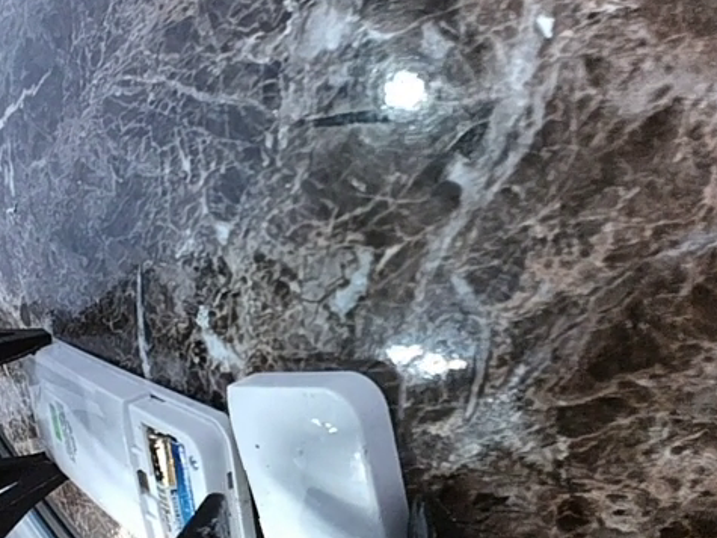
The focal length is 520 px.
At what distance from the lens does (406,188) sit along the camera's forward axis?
3.49 inches

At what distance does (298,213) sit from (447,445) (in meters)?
0.05

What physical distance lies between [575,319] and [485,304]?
1.5 centimetres

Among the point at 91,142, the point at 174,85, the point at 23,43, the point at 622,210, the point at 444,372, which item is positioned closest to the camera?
the point at 622,210

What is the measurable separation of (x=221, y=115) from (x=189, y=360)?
0.07 metres

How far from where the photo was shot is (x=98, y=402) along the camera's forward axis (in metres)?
0.14

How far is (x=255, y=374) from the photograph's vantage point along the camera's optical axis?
116 millimetres

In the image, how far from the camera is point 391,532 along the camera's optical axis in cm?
9.5

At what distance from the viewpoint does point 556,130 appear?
72 millimetres

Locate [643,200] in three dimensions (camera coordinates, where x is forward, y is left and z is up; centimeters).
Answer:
(6.6, -4.1, 0.9)

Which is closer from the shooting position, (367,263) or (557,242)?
(557,242)

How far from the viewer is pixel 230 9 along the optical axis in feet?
0.35

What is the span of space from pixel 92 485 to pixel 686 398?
180 millimetres

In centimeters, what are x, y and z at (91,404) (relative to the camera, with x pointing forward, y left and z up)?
(14.6, 8.4, -4.4)

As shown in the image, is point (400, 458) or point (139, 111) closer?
point (400, 458)

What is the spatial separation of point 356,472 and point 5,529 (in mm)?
165

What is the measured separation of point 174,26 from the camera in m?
0.12

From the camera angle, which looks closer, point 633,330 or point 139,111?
point 633,330

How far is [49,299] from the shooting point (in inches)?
7.59

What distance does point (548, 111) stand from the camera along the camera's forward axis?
0.237 ft

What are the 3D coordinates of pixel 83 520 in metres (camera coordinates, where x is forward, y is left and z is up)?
(0.226, 0.143, -0.136)

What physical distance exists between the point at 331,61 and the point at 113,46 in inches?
3.40

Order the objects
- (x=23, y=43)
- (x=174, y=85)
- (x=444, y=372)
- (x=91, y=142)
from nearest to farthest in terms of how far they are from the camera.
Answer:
(x=444, y=372) < (x=174, y=85) < (x=91, y=142) < (x=23, y=43)
